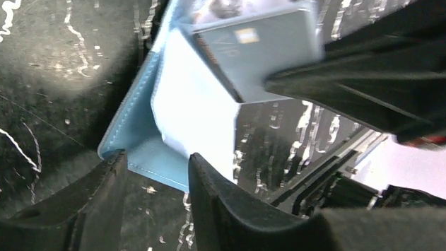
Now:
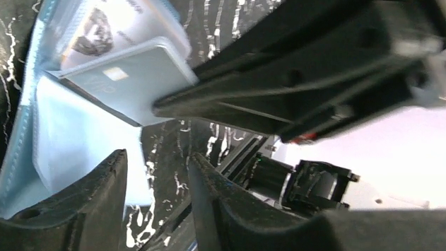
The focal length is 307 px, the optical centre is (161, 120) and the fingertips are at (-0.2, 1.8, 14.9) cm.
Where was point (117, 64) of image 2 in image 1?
[253, 25]
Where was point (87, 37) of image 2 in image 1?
[221, 0]
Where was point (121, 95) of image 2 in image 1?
[241, 61]
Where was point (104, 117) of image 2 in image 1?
[214, 84]
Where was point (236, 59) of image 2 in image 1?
[372, 40]
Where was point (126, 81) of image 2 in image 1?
[253, 46]
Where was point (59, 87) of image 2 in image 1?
[187, 43]
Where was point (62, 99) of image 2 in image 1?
[185, 56]
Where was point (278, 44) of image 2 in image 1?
[428, 29]
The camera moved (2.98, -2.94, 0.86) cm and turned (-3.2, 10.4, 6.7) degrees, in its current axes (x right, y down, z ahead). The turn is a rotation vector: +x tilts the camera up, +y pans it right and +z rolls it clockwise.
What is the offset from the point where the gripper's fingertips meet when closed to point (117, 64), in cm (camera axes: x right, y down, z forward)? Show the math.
Same point in image 1: (253, 25)
Lens distortion: small
Without the rotation = (253, 25) rotated by (3.2, -10.4, -6.7) degrees = (184, 3)
Parallax in x = 184 − 117 = 67 px
Pixels from centre = 184 − 161 = 23 px
Depth = (focal length × move right − pixels from centre × move ahead) / parallax = (307 × 2.98 − 23 × 0.86) / 67 = (914.86 − 19.78) / 67 = 895.08 / 67 = 13.4 cm
Right of the camera = (x − centre x) × depth / focal length = (117 − 161) × 13.4 / 307 = -1.9 cm
Down from the camera = (y − centre y) × depth / focal length = (64 − 120) × 13.4 / 307 = -2.4 cm
From the fingertips = (right, down, depth) − fingertips = (-1.9, -2.4, 13.4) − (-0.2, 1.8, 14.9) = (-1.7, -4.2, -1.5) cm
Between the fingers? no
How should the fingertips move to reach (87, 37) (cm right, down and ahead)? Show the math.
Same point in image 1: (221, 0)
Lens distortion: small
Without the rotation = (221, 0) rotated by (3.2, -10.4, -6.7) degrees = (150, -21)
Parallax in x = 150 − 87 = 63 px
Pixels from centre = 150 − 161 = -11 px
Depth = (focal length × move right − pixels from centre × move ahead) / parallax = (307 × 2.98 − (-11) × 0.86) / 63 = (914.86 − (-9.46)) / 63 = 924.32 / 63 = 14.7 cm
Right of the camera = (x − centre x) × depth / focal length = (87 − 161) × 14.7 / 307 = -3.5 cm
Down from the camera = (y − centre y) × depth / focal length = (37 − 120) × 14.7 / 307 = -4.0 cm
From the fingertips = (right, down, depth) − fingertips = (-3.5, -4.0, 14.7) − (-0.2, 1.8, 14.9) = (-3.3, -5.8, -0.2) cm
Between the fingers? no
